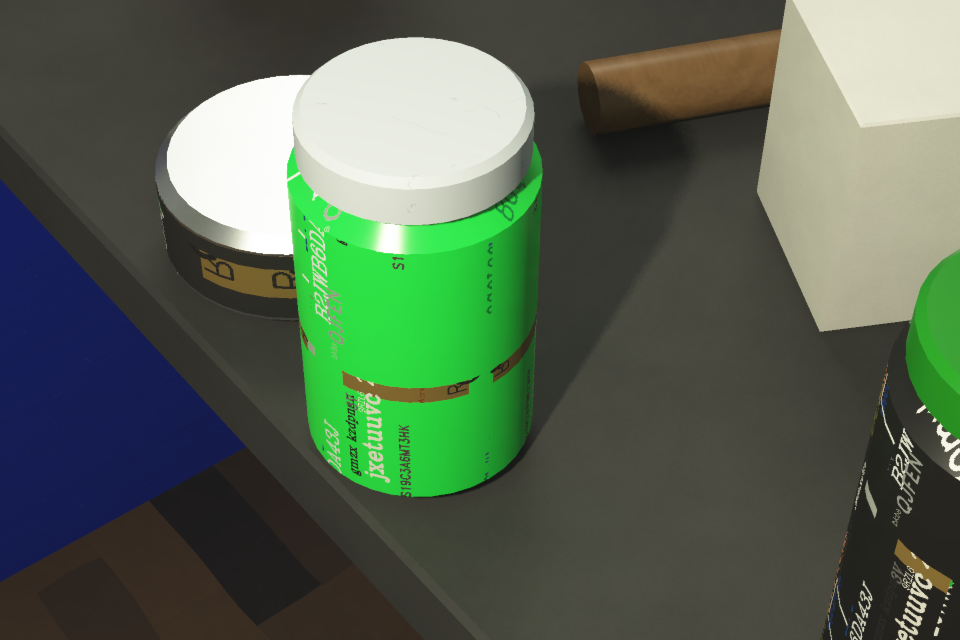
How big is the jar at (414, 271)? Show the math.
True span ≈ 12.4 cm
Edge pixels: (414, 38), (414, 496)
Apparent span = 496 − 38 = 458 px
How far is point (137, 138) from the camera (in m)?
0.604
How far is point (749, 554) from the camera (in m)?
0.479
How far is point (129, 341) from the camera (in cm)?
126.7
